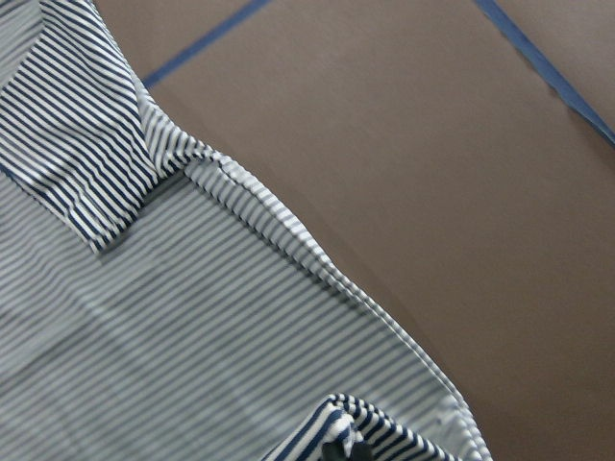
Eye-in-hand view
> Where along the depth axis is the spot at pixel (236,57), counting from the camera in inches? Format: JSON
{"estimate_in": 12.9}
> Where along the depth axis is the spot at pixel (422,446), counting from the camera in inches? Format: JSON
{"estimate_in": 8.4}
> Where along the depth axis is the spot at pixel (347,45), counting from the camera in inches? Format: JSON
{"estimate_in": 12.2}
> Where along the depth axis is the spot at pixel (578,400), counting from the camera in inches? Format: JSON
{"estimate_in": 9.7}
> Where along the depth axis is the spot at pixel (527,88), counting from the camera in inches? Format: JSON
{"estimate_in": 11.0}
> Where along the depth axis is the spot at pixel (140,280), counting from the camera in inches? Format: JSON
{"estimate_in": 12.0}
